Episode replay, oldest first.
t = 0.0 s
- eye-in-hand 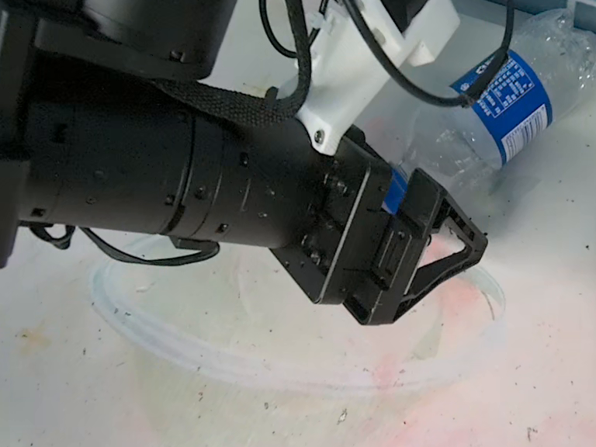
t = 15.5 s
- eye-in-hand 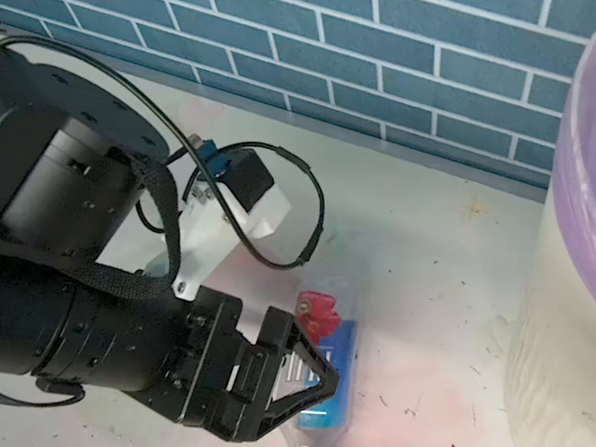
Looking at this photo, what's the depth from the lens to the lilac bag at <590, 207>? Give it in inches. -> 6.8 inches
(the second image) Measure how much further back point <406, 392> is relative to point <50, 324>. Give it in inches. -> 7.8 inches
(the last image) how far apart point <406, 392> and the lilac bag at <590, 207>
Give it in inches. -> 12.2 inches
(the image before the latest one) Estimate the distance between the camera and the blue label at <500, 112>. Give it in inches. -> 11.4 inches
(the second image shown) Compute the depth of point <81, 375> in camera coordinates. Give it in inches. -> 10.4 inches
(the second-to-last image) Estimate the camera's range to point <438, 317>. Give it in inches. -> 12.2 inches
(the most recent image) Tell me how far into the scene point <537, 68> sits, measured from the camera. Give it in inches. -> 17.9 inches
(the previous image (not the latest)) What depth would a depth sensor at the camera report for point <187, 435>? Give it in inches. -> 13.4 inches
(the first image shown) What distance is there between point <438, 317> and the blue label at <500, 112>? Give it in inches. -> 4.8 inches
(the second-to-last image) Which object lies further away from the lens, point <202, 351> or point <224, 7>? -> Point <202, 351>
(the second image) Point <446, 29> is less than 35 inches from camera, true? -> Yep
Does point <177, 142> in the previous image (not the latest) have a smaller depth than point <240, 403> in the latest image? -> Yep
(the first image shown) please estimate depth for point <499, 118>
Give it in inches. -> 11.5 inches
